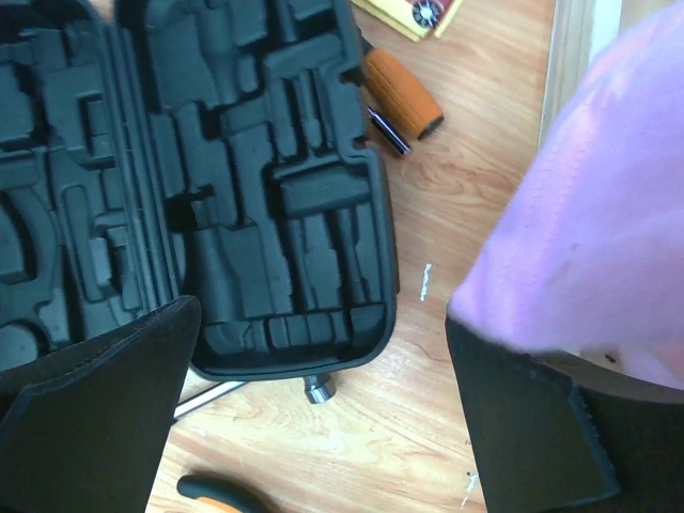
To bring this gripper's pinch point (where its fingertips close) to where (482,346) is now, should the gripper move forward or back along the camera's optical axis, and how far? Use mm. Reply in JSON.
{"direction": "back", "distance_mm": 35}

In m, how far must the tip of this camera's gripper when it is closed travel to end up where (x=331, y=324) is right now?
0.08

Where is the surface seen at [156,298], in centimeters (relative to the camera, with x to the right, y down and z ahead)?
(-11.3, 2.8, 25.7)

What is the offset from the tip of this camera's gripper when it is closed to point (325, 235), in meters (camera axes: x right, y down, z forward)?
(-0.001, -0.029, 0.071)

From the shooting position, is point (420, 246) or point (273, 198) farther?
point (420, 246)

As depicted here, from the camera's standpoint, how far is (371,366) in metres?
0.29

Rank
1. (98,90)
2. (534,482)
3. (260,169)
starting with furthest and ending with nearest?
(98,90) → (260,169) → (534,482)

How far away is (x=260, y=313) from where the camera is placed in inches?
9.78

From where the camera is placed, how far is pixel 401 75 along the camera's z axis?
10.37 inches

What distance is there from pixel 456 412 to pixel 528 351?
212 mm

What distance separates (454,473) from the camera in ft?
0.94

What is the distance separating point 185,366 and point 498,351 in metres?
0.10

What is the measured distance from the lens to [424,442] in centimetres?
28.6

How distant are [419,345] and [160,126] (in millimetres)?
222

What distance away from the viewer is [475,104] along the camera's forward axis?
0.936 ft

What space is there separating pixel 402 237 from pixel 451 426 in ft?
0.44

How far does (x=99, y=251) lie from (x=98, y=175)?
1.99 inches

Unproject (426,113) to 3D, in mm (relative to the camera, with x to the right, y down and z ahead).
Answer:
(55, -88, 260)

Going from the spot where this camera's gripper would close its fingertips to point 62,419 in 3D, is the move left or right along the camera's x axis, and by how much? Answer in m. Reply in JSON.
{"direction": "left", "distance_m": 0.045}

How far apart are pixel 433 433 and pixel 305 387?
9.5 centimetres

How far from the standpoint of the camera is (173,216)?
25.9cm

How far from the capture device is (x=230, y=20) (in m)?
0.24

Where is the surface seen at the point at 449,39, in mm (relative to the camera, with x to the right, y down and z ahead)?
(76, -148, 285)

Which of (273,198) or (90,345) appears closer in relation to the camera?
(90,345)

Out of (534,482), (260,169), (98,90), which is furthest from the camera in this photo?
(98,90)

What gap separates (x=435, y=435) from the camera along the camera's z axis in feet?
0.94

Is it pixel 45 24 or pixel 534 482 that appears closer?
pixel 534 482
